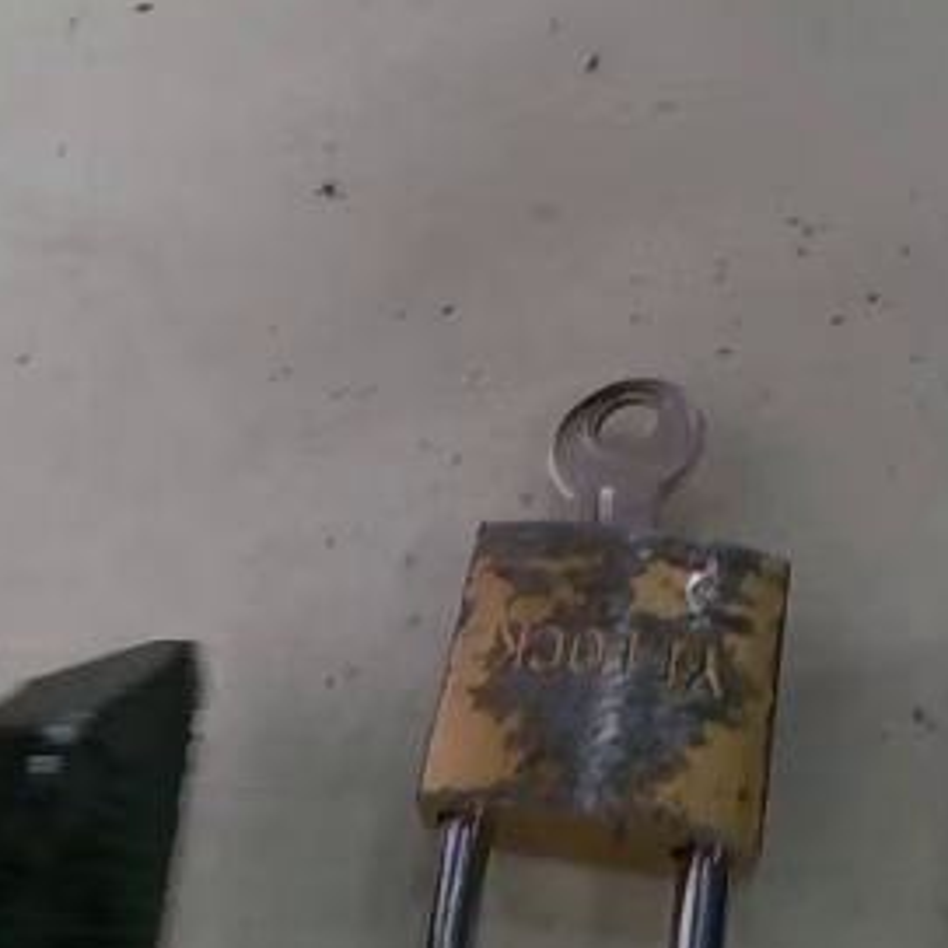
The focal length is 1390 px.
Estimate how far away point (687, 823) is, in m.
0.087
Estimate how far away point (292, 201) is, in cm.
12.8
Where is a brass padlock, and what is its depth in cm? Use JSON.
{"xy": [603, 690], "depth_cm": 9.1}
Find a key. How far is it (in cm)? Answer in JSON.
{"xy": [627, 449], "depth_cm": 10.9}
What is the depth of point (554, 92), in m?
0.131
